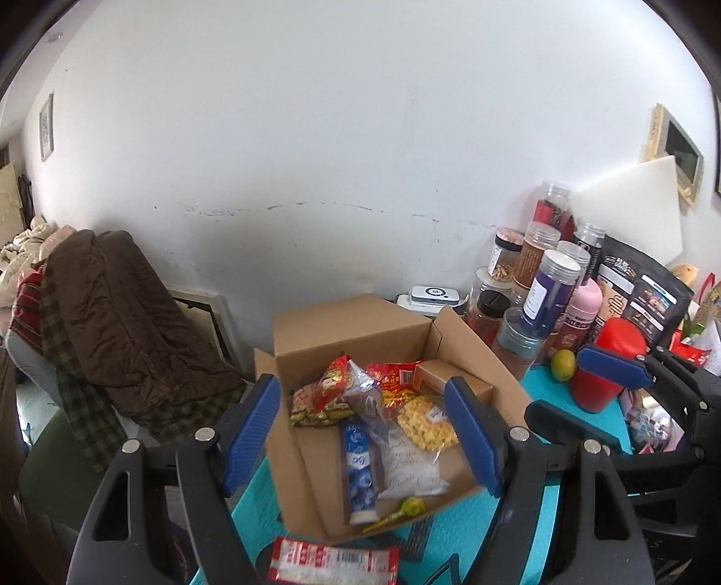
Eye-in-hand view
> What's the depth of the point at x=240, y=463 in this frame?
Roughly 6.9 centimetres
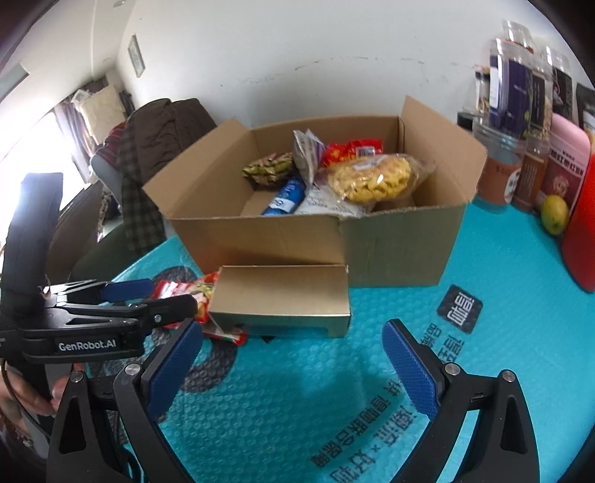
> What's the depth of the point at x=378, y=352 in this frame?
Roughly 15.1 centimetres
